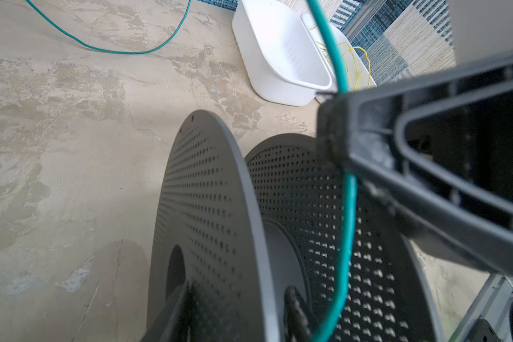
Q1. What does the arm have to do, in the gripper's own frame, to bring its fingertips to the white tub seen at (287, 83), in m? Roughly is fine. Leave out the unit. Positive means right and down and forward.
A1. 0.09, -0.04, 0.35

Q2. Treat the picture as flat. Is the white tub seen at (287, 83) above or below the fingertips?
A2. Above.

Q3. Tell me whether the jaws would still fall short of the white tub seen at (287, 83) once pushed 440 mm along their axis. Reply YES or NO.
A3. NO.

